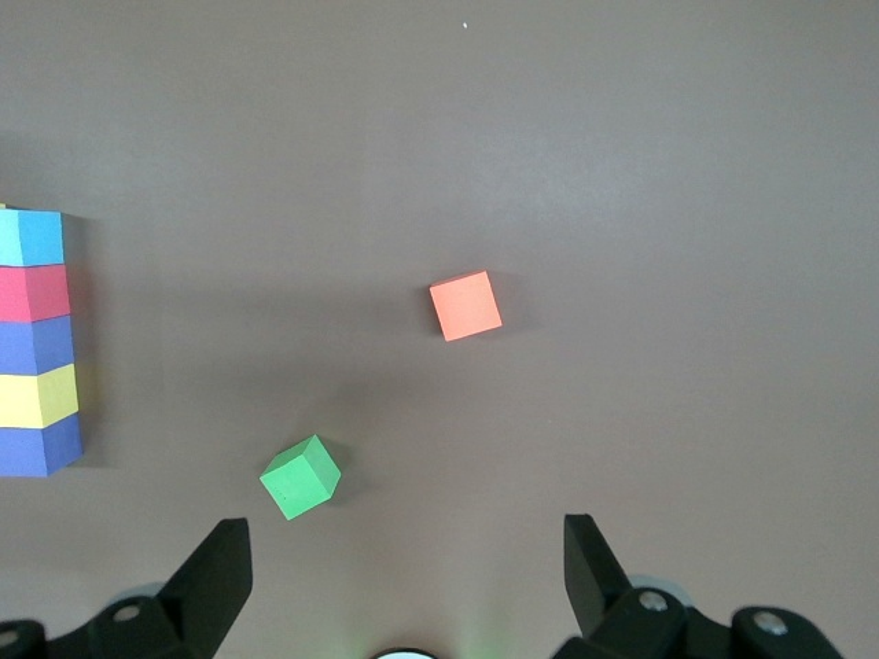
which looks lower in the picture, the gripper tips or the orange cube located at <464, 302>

The gripper tips

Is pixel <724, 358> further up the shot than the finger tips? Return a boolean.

True

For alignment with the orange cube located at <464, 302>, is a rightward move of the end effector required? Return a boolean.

True

